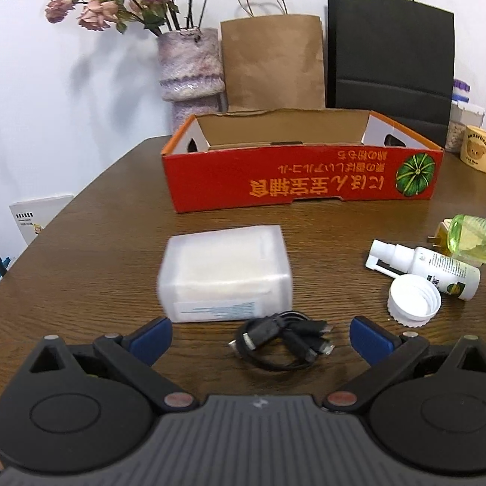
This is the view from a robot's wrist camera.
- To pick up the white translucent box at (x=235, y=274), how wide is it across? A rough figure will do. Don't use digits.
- Eighty-two millimetres
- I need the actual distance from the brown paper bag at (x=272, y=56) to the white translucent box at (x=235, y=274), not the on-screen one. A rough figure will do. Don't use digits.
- Four hundred ninety-eight millimetres
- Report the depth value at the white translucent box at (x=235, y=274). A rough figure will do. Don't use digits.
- One hundred sixty-five millimetres
